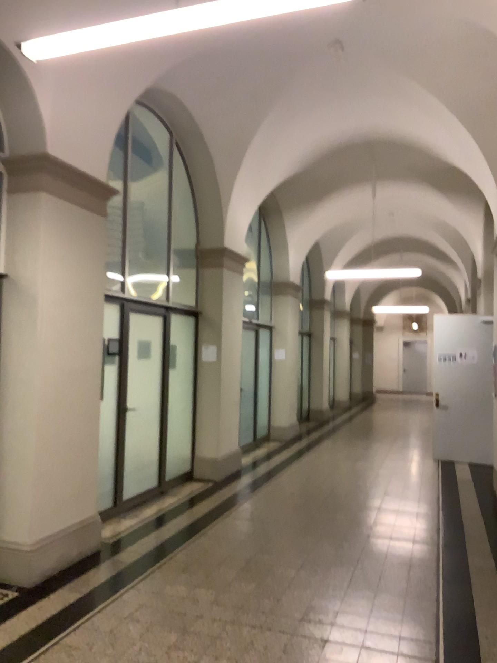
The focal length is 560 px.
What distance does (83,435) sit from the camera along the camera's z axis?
14.6 feet

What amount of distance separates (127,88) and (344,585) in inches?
169

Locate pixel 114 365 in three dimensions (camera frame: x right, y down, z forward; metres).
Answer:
(-1.17, 0.36, 4.88)

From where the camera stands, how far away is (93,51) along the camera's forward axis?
13.8 ft

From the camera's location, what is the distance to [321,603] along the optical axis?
3.62 meters

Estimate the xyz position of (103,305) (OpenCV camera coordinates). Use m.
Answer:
(-1.24, -0.16, 4.77)

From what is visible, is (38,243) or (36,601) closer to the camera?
(36,601)

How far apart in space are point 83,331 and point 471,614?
3.39 m

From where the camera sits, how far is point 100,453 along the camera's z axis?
189 inches

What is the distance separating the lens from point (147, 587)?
12.6 ft

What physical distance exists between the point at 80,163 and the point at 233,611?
3.46 m

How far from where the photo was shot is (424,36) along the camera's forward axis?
453cm

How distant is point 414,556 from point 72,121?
4.30 m

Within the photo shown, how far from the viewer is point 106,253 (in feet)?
15.9

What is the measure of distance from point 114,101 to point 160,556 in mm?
3674

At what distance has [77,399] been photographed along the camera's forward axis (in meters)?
4.37

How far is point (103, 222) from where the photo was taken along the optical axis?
480 centimetres

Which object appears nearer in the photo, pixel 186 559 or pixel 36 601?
pixel 36 601

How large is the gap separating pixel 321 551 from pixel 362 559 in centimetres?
34

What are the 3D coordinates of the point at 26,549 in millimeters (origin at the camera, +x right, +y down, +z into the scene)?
(-1549, 1570, 3881)
